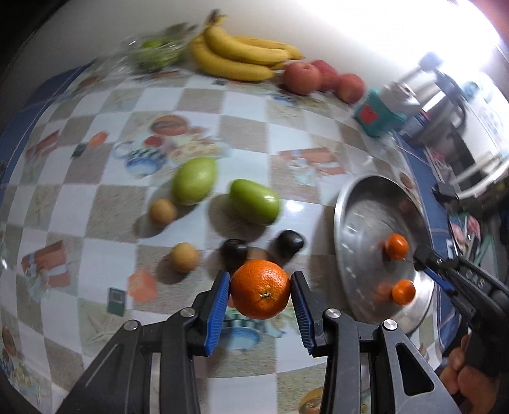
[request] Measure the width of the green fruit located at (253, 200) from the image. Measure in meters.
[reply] 0.048m.
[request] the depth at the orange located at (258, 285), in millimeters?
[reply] 109mm.
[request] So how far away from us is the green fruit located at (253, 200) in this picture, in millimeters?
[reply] 172mm.
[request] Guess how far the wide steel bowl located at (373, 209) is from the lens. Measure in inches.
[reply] 10.1in.
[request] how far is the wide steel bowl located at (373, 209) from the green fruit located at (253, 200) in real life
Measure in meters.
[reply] 0.198m.
